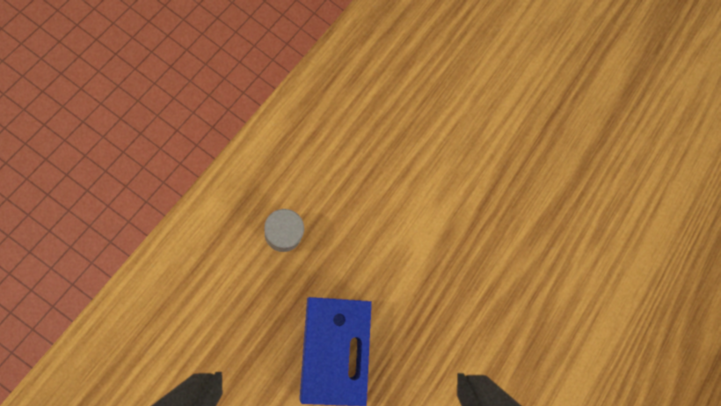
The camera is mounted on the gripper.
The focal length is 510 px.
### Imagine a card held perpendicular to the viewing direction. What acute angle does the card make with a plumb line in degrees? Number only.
73

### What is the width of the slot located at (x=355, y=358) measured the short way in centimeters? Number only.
1

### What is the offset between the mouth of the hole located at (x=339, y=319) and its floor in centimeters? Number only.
1

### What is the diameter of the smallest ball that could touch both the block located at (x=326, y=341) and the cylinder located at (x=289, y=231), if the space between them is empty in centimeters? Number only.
4

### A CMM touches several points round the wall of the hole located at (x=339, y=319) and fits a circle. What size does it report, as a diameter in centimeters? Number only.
1

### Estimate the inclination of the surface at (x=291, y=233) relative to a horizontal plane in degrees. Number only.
0

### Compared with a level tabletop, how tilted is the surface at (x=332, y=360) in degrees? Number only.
0

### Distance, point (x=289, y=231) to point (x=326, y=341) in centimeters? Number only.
10

